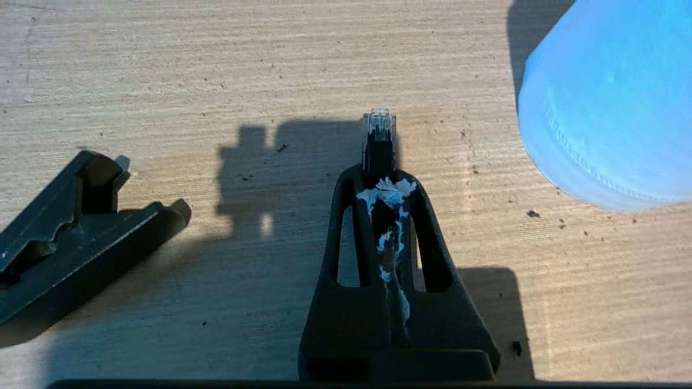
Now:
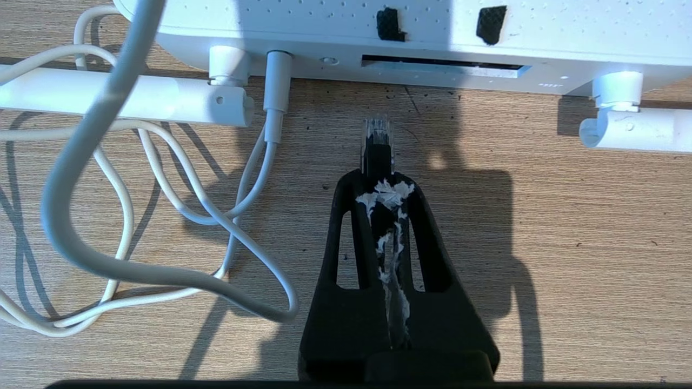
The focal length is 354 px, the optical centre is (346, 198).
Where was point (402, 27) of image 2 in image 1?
out of view
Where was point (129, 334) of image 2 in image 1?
out of view
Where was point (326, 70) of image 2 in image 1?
out of view
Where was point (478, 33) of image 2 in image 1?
out of view
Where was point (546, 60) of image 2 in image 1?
out of view
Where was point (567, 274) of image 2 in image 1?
out of view
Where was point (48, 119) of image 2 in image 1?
out of view
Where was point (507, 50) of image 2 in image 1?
out of view
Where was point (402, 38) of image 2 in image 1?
out of view
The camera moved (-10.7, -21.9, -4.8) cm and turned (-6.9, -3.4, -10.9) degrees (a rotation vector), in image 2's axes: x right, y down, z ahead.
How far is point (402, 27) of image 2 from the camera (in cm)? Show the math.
Match in image 1: out of view, so can't triangulate
Estimated depth ~ 10.3 cm
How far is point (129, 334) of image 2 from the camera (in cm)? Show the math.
Match in image 1: out of view, so can't triangulate
Estimated depth ~ 14.1 cm
